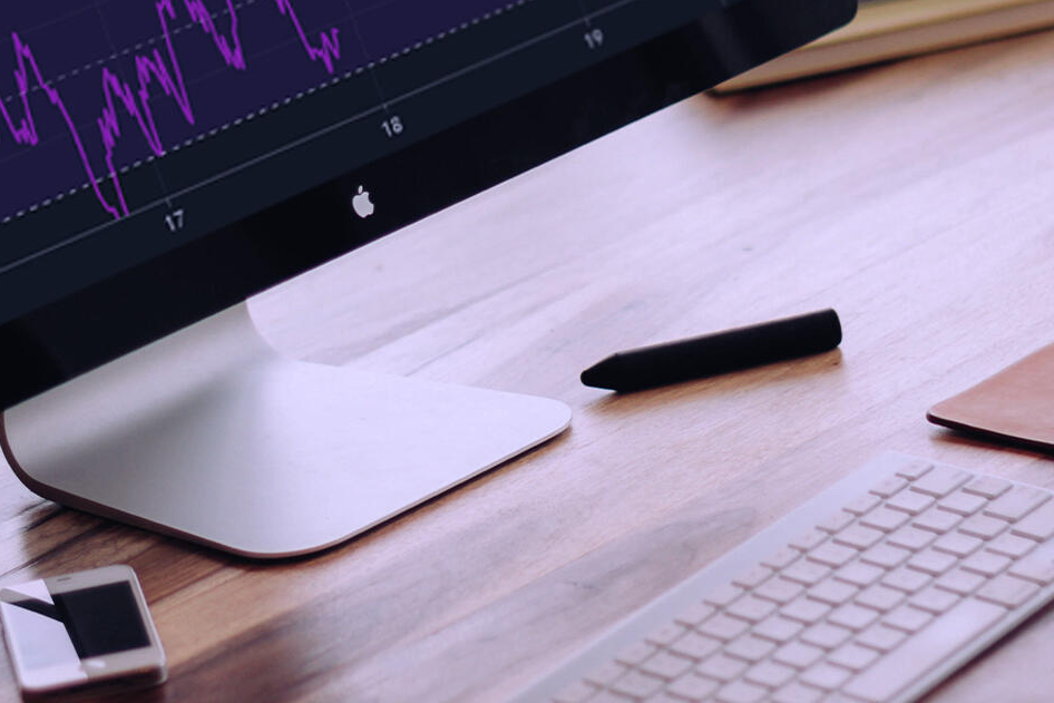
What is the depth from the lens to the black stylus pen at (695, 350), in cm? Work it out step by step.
Edge pixels: (581, 383), (842, 329)
Actual size across the view ≈ 13.3 cm
Size in the image = √((842 - 581)² + (383 - 329)²) = 267 px
Focal length ≈ 3130 px
Depth = focal length × actual size / size in the image = 3130 × 13.3 / 267 = 155.9 cm
